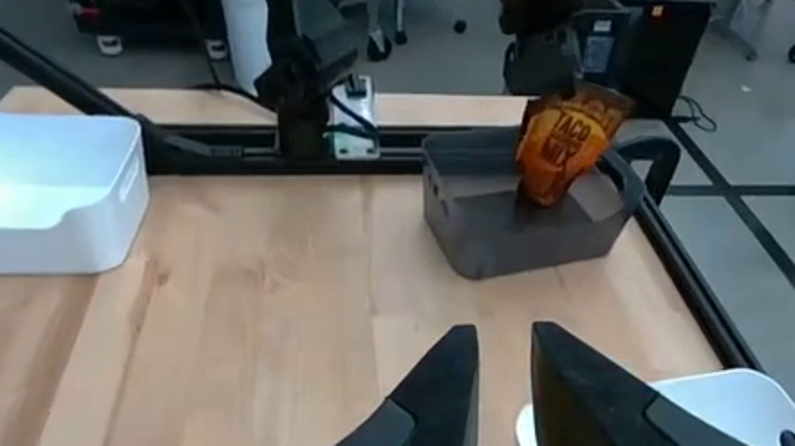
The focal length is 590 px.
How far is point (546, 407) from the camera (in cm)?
9.2
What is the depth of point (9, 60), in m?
0.516
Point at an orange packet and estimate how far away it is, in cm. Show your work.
Pixel: (566, 148)
Endpoints: (524, 195), (594, 86)
Size in the image = sqrt((594 - 524)^2 + (195 - 86)^2) = 130 px
Actual size: about 12.4 cm
Distance from the camera = focal length * actual size / size in the image = 590 * 12.4 / 130 = 56.3 cm
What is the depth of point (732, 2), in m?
3.555
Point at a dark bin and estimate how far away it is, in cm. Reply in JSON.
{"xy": [523, 208], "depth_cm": 57.1}
